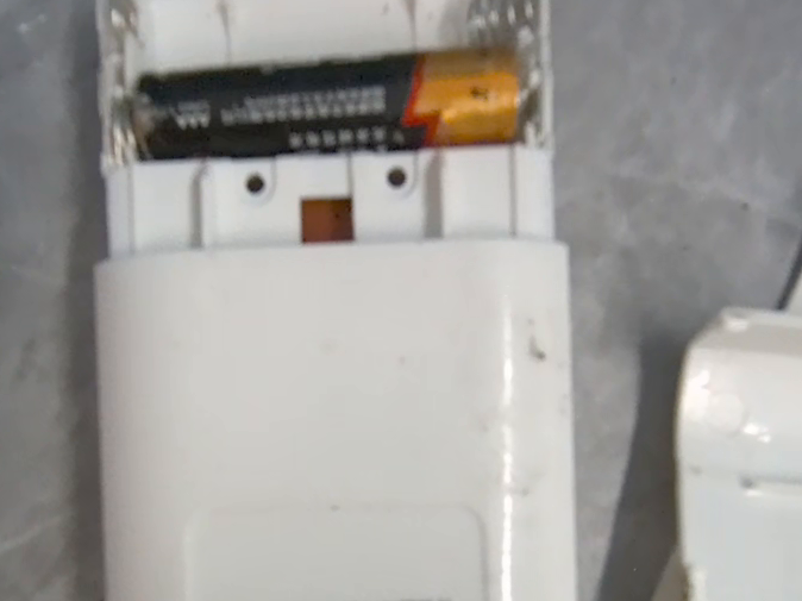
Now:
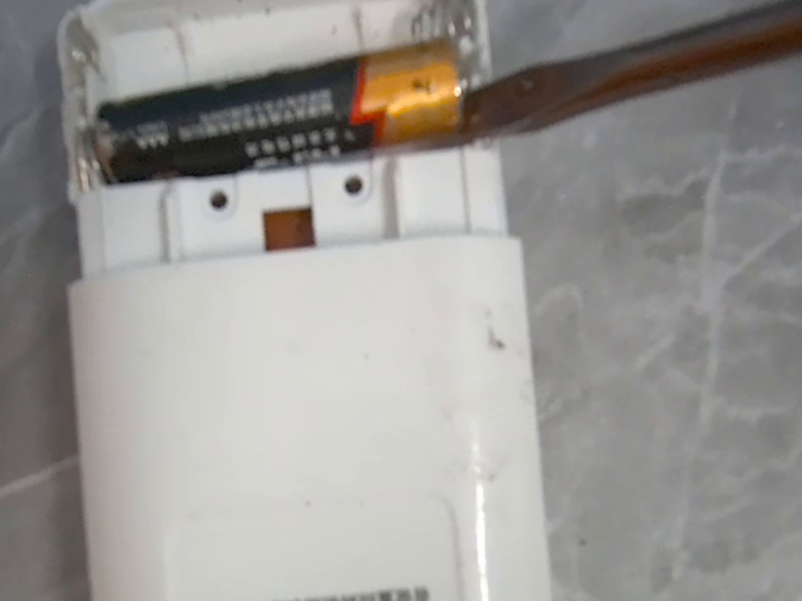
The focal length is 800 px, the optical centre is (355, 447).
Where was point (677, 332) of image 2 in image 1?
hidden
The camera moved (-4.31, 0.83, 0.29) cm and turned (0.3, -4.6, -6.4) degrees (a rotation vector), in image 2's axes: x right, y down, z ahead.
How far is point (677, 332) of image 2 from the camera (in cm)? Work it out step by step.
Match in image 1: hidden, so can't triangulate
Depth ≈ 10.1 cm
